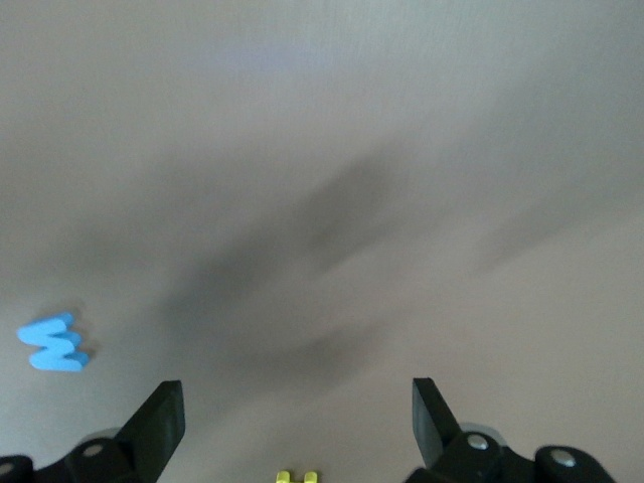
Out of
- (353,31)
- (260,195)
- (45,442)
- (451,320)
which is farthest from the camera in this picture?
(45,442)

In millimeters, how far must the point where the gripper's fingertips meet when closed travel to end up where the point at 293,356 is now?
84

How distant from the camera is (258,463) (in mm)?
281

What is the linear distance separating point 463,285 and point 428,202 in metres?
0.06

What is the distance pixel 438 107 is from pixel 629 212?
123mm

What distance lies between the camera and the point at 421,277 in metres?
0.23

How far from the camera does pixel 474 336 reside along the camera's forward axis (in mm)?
240

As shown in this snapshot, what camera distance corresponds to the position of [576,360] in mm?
246

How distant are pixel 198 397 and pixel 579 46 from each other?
11.56 inches

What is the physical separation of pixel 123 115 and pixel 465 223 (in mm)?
188

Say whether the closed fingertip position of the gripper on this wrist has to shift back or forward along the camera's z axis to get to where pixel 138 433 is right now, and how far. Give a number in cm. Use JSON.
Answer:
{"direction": "back", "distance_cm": 5.1}

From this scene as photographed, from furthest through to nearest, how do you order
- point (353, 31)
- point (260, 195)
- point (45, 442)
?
point (45, 442) > point (260, 195) > point (353, 31)

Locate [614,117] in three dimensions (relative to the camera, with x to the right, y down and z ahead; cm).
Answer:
(14.5, -6.3, 19.3)

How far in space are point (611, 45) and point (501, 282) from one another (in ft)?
0.42

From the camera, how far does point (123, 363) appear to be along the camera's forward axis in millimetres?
250

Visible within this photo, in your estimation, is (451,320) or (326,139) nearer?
(326,139)

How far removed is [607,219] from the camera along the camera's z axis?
8.35 inches

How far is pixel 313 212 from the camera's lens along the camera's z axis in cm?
21.2

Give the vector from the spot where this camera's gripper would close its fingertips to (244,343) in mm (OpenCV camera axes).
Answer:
(-39, 3, 79)

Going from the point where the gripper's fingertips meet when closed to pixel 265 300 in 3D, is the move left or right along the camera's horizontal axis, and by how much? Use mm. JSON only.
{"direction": "left", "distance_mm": 24}

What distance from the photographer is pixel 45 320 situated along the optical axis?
233 millimetres

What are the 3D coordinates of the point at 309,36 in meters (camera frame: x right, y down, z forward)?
(-0.007, -0.097, 0.181)

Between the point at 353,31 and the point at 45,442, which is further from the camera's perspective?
the point at 45,442

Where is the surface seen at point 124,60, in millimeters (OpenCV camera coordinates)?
(-96, -88, 185)

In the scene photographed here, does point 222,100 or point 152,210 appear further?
point 152,210

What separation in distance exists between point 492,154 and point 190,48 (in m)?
0.16

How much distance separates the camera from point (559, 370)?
0.25 m
